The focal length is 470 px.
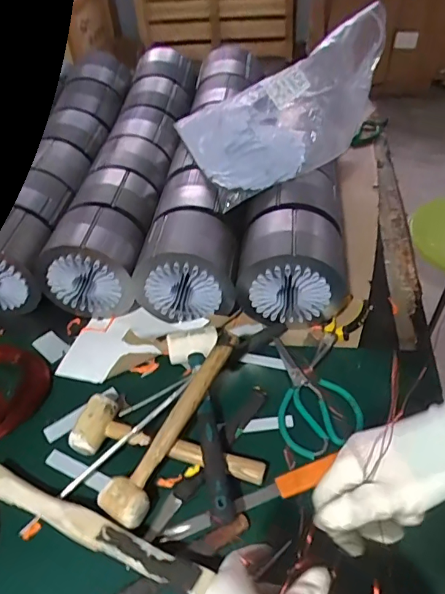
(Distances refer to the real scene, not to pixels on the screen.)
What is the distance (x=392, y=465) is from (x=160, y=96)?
0.92 meters

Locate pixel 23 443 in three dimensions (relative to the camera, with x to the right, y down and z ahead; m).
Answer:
(-0.280, 0.206, 0.657)

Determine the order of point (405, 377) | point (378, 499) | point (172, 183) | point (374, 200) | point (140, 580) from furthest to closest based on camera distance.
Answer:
point (374, 200), point (172, 183), point (405, 377), point (140, 580), point (378, 499)

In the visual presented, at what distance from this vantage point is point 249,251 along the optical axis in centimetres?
75.2

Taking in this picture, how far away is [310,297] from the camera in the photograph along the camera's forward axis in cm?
70.3

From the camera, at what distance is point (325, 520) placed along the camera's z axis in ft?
1.13

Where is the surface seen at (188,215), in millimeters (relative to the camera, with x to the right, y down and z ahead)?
(-53, -129, 744)

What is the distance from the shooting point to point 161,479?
23.82 inches

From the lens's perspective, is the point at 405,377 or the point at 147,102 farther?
the point at 147,102

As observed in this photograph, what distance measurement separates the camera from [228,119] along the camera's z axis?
84.5cm

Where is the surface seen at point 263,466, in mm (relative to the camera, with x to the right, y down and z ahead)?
(51, 211, 583)

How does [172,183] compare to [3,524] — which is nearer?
[3,524]

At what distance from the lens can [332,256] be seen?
2.241 feet

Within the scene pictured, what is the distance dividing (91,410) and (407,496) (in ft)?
1.42

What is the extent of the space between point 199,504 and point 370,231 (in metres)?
0.60

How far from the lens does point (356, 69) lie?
81.0 cm

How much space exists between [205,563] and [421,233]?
1.38m

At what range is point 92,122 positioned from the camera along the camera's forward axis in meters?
1.02

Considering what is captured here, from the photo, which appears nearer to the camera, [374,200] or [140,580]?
[140,580]

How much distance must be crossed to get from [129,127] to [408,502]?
92.1 cm

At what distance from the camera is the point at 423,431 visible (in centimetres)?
32.9

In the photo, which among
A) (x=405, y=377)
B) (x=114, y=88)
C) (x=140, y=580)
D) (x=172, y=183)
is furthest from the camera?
(x=114, y=88)

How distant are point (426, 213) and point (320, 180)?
35.04 inches
